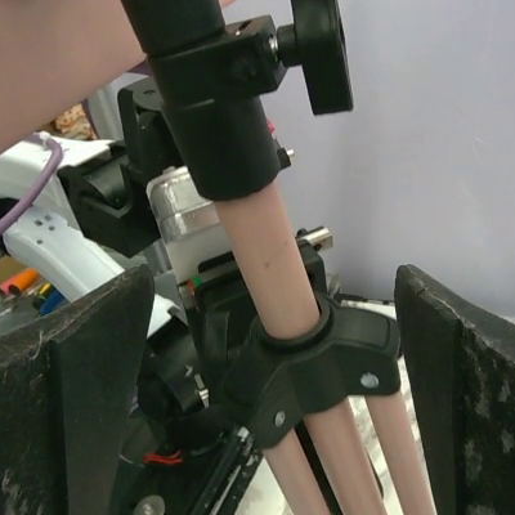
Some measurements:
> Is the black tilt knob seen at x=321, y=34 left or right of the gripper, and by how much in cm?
right by 1.3
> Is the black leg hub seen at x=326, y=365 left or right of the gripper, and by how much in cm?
right by 1.6
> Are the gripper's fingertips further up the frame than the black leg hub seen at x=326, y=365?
yes
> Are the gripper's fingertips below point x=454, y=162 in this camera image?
yes
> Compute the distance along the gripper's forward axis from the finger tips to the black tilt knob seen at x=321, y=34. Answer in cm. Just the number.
3.2
